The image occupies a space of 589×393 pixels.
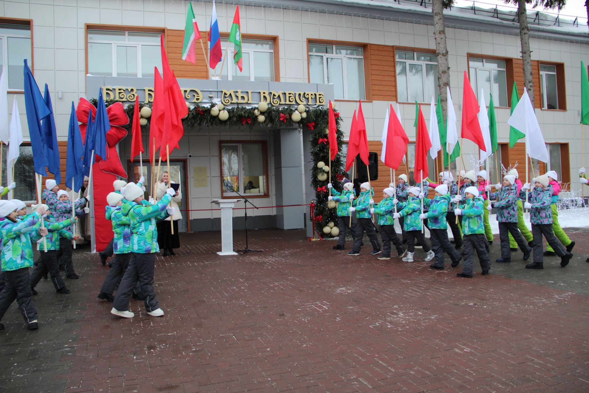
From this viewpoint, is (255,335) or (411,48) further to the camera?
(411,48)

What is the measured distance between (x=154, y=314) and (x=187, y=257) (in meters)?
4.92

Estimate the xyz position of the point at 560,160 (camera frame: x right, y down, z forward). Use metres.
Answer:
(12.89, -1.76, 22.19)

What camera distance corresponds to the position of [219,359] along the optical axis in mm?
4664

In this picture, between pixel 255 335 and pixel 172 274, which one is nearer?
pixel 255 335

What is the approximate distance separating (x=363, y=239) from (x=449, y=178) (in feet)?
13.9

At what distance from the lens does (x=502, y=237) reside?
31.5 ft

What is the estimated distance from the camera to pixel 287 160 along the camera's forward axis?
55.4 ft

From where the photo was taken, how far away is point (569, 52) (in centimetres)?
2220

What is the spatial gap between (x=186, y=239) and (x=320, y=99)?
607 cm

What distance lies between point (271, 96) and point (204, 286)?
703cm

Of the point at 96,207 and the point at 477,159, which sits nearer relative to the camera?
the point at 96,207

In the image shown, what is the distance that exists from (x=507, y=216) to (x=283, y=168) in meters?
8.89

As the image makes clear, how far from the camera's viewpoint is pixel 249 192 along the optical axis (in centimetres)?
1750

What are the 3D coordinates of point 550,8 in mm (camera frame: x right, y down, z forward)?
(11028, -8107, 19688)

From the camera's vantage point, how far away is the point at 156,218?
6465 millimetres

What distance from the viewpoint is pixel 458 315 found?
19.3 feet

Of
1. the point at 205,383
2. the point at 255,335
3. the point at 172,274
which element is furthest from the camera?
the point at 172,274

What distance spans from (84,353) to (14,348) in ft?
2.90

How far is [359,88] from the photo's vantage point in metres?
18.6

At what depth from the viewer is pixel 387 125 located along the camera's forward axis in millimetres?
11852

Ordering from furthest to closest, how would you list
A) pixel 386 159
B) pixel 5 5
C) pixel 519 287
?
pixel 5 5 > pixel 386 159 > pixel 519 287

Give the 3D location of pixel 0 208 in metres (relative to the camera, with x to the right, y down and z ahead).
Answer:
(-3.72, 0.15, 5.77)
